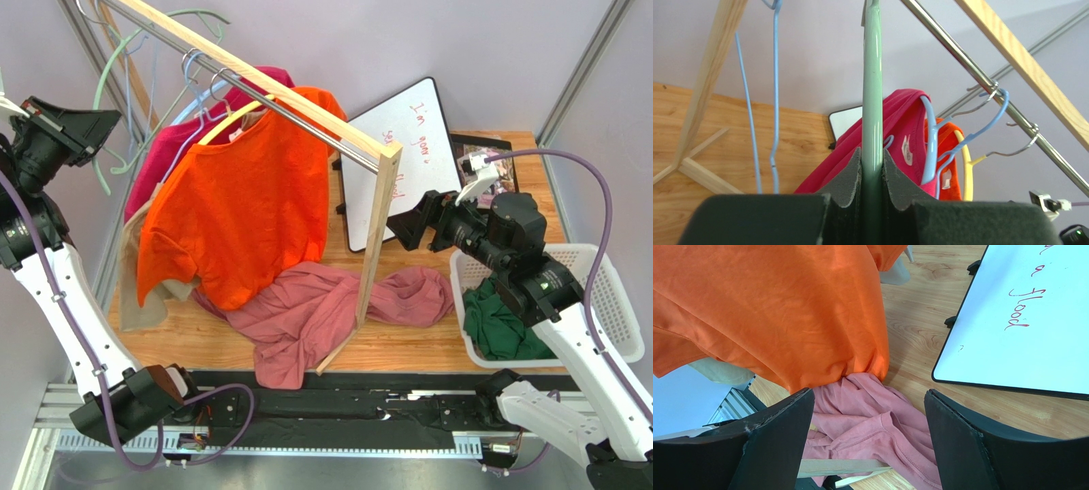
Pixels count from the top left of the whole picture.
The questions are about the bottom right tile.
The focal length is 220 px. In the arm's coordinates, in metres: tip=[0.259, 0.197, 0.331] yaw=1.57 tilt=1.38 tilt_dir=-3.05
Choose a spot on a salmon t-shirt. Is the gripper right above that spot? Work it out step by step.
Salmon t-shirt: at (867, 418)
Going straight down, the gripper lands at: (945, 447)
Offset right in the picture ≈ -0.120 m
Offset up in the picture ≈ 0.050 m
Picture right, in the arm's axes = (cos(yaw), sin(yaw)) = (cos(1.57), sin(1.57)) = (0.001, 1.000)
Picture up, in the arm's axes = (-sin(yaw), cos(yaw)) = (-1.000, 0.001)
Move = offset right · picture right + offset up · picture up = -0.120 · (0.001, 1.000) + 0.050 · (-1.000, 0.001) = (-0.050, -0.120) m
New position = tip + move = (0.259, 0.197) + (-0.050, -0.120) = (0.209, 0.077) m
Length of the move = √((-0.050)² + (-0.120)²) = 0.130 m
Lined up (within 0.02 m)? 0.130 ≥ 0.02, so no
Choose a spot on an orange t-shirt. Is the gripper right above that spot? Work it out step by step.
Orange t-shirt: at (771, 306)
Going straight down, the gripper lands at: (945, 447)
Offset right in the picture ≈ -0.173 m
Offset up in the picture ≈ 0.175 m
Picture right, in the arm's axes = (cos(yaw), sin(yaw)) = (cos(1.57), sin(1.57)) = (0.001, 1.000)
Picture up, in the arm's axes = (-sin(yaw), cos(yaw)) = (-1.000, 0.001)
Move = offset right · picture right + offset up · picture up = -0.173 · (0.001, 1.000) + 0.175 · (-1.000, 0.001) = (-0.175, -0.173) m
New position = tip + move = (0.259, 0.197) + (-0.175, -0.173) = (0.084, 0.024) m
Length of the move = √((-0.175)² + (-0.173)²) = 0.246 m
Lined up (within 0.02 m)? 0.246 ≥ 0.02, so no
